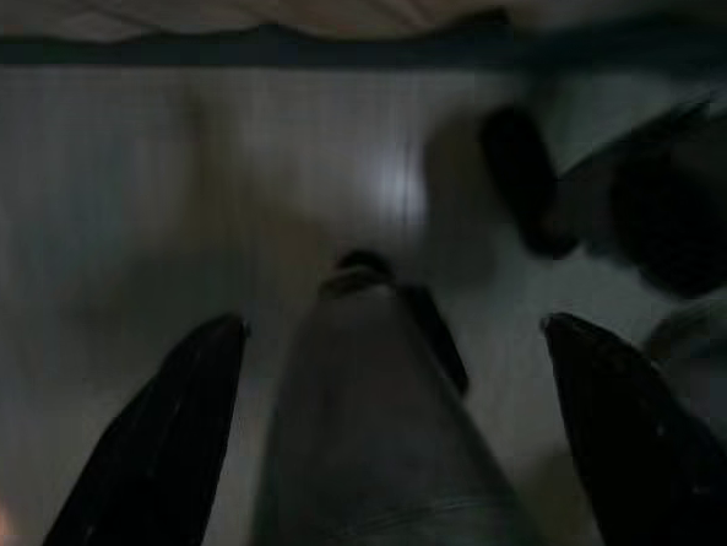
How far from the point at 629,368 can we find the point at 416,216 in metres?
0.508

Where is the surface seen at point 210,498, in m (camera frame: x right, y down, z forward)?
(-0.027, 0.039, 0.086)

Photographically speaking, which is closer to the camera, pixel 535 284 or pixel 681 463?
pixel 681 463

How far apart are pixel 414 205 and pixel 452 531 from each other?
1.624 ft

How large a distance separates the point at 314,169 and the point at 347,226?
0.246 ft

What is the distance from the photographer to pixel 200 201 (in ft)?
1.868

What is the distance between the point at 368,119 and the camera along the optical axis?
0.551 meters

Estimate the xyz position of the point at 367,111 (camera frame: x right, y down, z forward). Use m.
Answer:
(0.004, -0.177, 0.548)

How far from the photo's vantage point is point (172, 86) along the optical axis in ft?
1.751

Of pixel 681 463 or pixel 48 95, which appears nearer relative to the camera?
pixel 681 463

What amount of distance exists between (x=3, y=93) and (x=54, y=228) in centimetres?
15.0

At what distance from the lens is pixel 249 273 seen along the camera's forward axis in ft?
1.946

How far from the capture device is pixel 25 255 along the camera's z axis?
1.935ft

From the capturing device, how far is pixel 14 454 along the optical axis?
2.225 ft

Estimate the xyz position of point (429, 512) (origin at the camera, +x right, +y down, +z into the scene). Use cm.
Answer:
(1.5, 5.4, 11.3)

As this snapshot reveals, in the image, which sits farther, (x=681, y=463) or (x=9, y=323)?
(x=9, y=323)

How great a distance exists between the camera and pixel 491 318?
0.619 meters

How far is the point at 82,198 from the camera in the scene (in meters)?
0.569

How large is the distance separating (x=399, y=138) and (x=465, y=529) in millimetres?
496

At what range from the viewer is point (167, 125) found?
0.549 meters

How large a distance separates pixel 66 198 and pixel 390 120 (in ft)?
1.244
